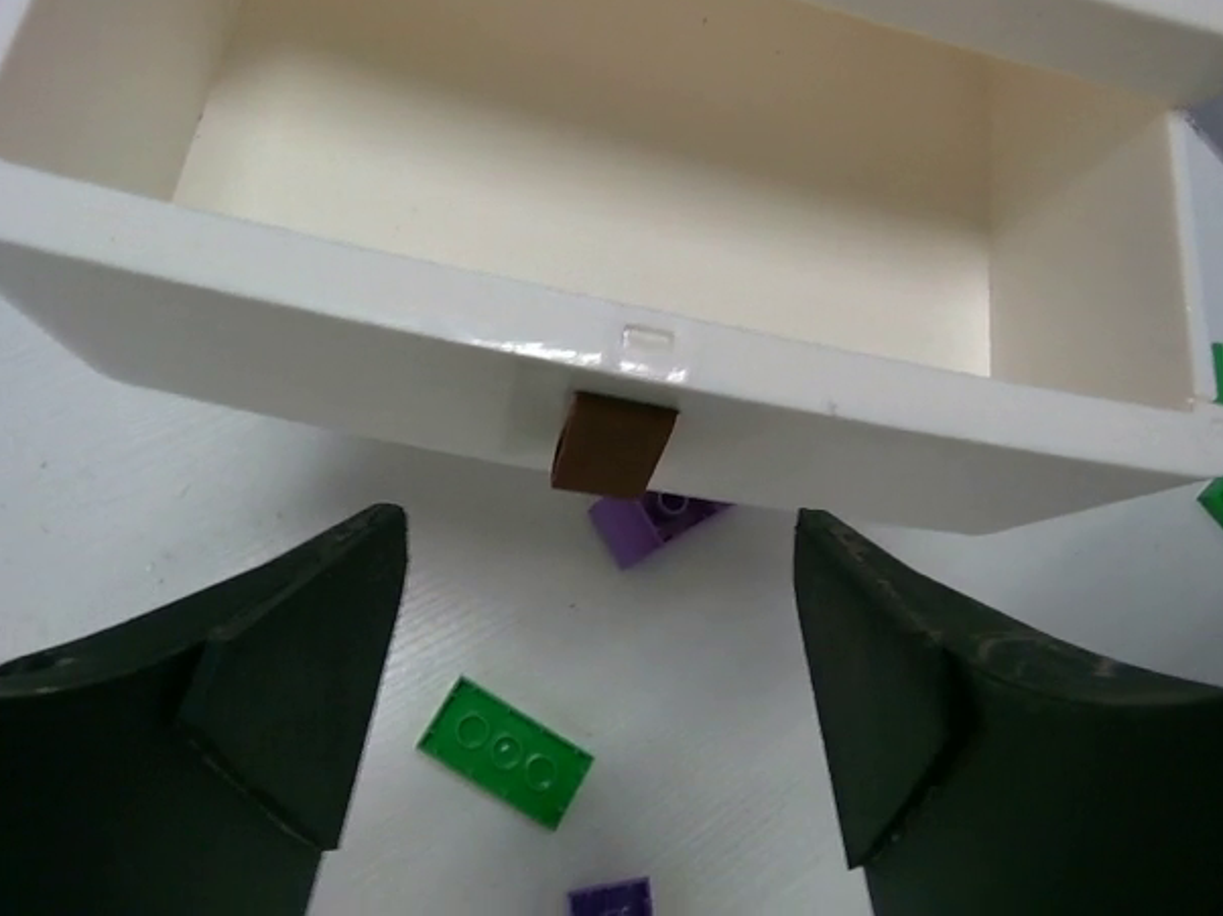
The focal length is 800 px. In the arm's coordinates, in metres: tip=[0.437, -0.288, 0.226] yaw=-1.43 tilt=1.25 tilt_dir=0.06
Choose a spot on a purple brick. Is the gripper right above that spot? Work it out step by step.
Purple brick: pixel (651, 520)
Where the gripper would land: (506, 641)
Offset right in the picture ≈ 0.056 m
Offset up in the picture ≈ 0.049 m
Picture right, in the arm's axes = (cos(yaw), sin(yaw)) = (cos(-1.43), sin(-1.43)) = (0.140, -0.990)
Picture up, in the arm's axes = (-sin(yaw), cos(yaw)) = (0.990, 0.140)
Move = offset right × picture right + offset up × picture up = 0.056 × (0.140, -0.990) + 0.049 × (0.990, 0.140) = (0.056, -0.049) m
New position = tip + move = (0.437, -0.288) + (0.056, -0.049) = (0.493, -0.337) m
Distance to move = √(0.056² + (-0.049)²) = 0.074 m
Lined up (within 0.02 m)? 0.074 ≥ 0.02, so no
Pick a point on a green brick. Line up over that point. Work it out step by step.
Green brick: pixel (515, 758)
Where the gripper would land: (506, 641)
Offset right in the picture ≈ 0.006 m
Offset up in the picture ≈ -0.046 m
Picture right, in the arm's axes = (cos(yaw), sin(yaw)) = (cos(-1.43), sin(-1.43)) = (0.140, -0.990)
Picture up, in the arm's axes = (-sin(yaw), cos(yaw)) = (0.990, 0.140)
Move = offset right × picture right + offset up × picture up = 0.006 × (0.140, -0.990) + (-0.046) × (0.990, 0.140) = (-0.045, -0.012) m
New position = tip + move = (0.437, -0.288) + (-0.045, -0.012) = (0.392, -0.300) m
Distance to move = √((-0.045)² + (-0.012)²) = 0.047 m
Lined up to begin with (within 0.02 m)? 0.047 ≥ 0.02, so no
